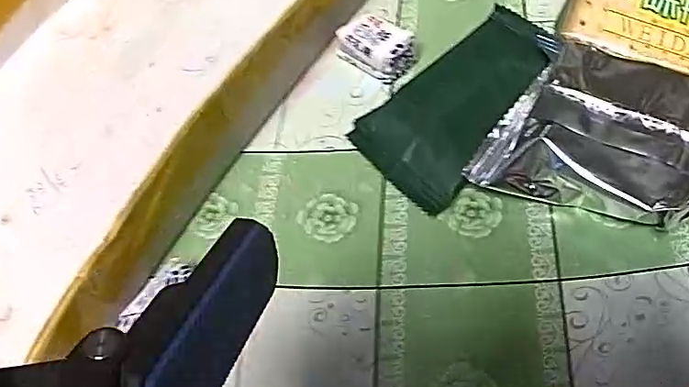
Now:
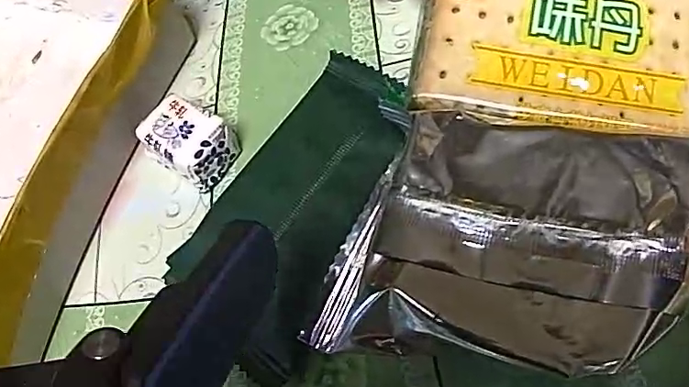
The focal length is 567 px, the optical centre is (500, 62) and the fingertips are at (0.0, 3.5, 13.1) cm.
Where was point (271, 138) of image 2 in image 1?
[448, 51]
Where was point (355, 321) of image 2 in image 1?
[510, 161]
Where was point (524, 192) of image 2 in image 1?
[630, 96]
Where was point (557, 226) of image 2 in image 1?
[650, 118]
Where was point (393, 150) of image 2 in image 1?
[541, 66]
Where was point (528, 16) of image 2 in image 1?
out of view
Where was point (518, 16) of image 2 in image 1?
out of view
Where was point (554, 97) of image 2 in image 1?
[653, 49]
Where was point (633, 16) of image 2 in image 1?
out of view
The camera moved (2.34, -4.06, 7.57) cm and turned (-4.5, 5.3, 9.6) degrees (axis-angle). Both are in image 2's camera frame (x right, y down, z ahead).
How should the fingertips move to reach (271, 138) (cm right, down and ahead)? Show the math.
Match in image 1: (448, 51)
Lens distortion: too large to triangulate
Depth by eye ≈ 16.3 cm
Right of the camera ≈ -7.0 cm
Down from the camera ≈ 2.3 cm
From the fingertips = (right, down, depth) − fingertips = (-7.0, 2.3, 16.3) − (0.0, 3.5, 13.1) = (-7.0, -1.2, 3.2) cm
Between the fingers? no
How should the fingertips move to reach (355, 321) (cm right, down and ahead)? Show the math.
Match in image 1: (510, 161)
Lens distortion: too large to triangulate
Depth by eye ≈ 11.8 cm
Right of the camera ≈ -3.3 cm
Down from the camera ≈ 6.0 cm
From the fingertips = (right, down, depth) − fingertips = (-3.3, 6.0, 11.8) − (0.0, 3.5, 13.1) = (-3.3, 2.5, -1.3) cm
Between the fingers? no
